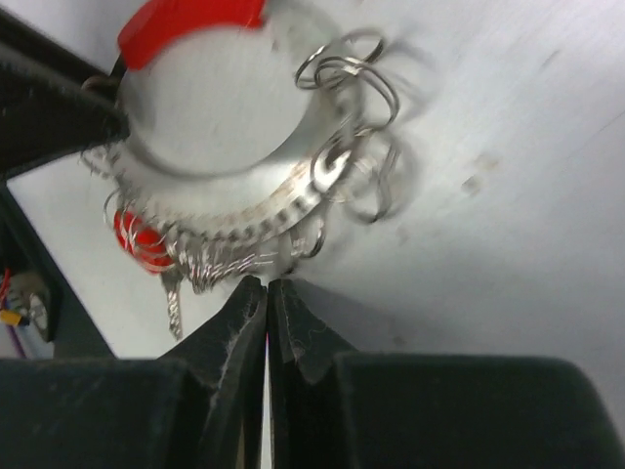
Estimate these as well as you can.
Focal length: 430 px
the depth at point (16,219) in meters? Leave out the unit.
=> 0.324
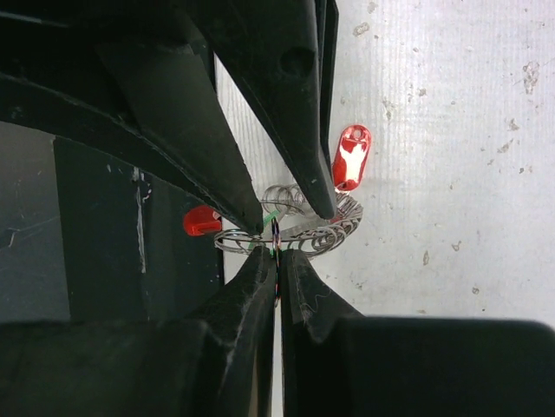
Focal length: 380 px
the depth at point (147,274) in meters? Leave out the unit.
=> 0.311
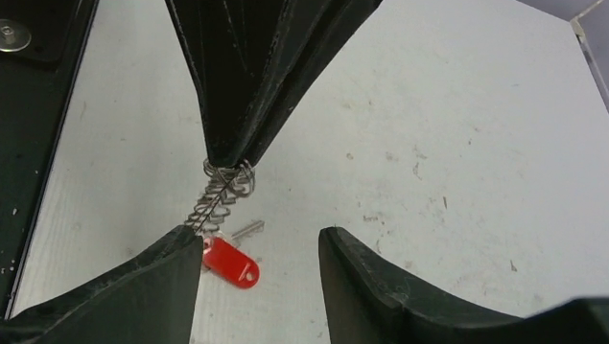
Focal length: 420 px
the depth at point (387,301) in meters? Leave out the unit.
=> 0.080
